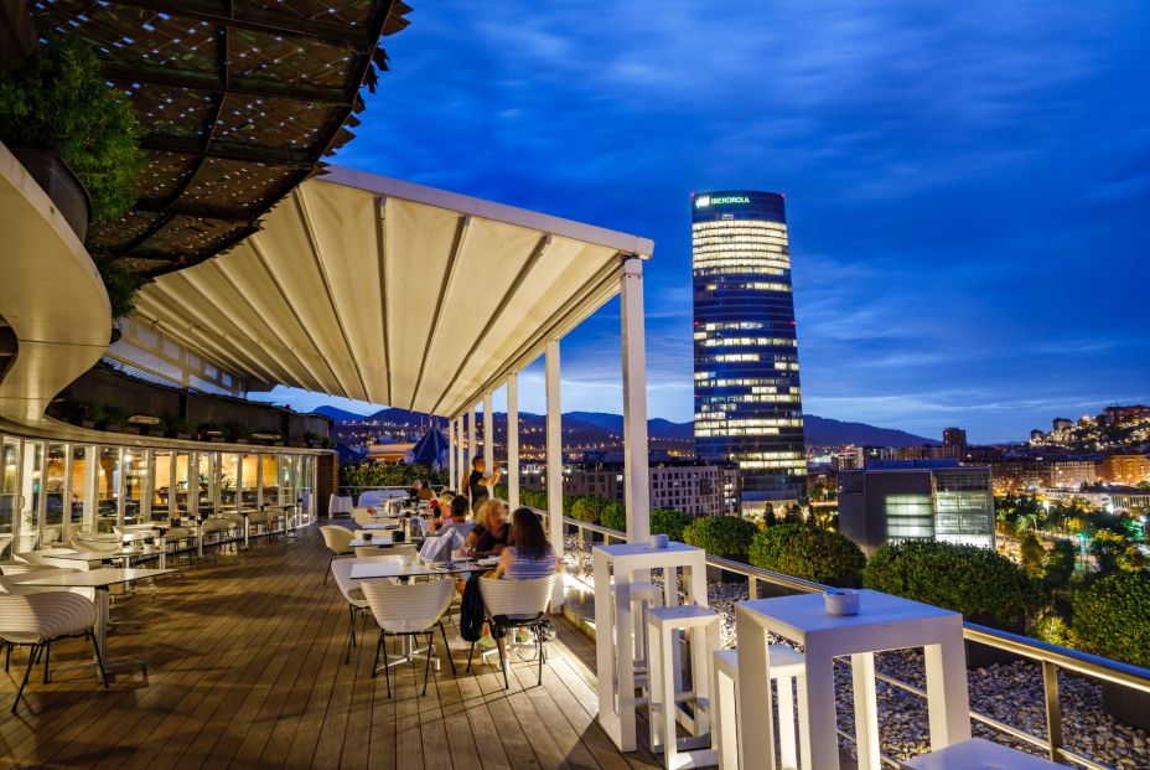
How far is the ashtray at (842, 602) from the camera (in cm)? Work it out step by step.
Edge pixels: (824, 601), (860, 601)
True span ≈ 10.6 cm
Span in the image = 860 - 824 = 36 px
Focal length ≈ 720 px
Depth = focal length · true span / span in the image = 720 · 10.6 / 36 = 212.0 cm
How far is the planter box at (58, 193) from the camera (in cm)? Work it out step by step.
Edge pixels: (10, 147), (84, 241)
True span ≈ 38.4 cm
Span in the image = √((84 - 10)² + (241 - 147)²) = 120 px
Depth = focal length · true span / span in the image = 720 · 38.4 / 120 = 230.4 cm
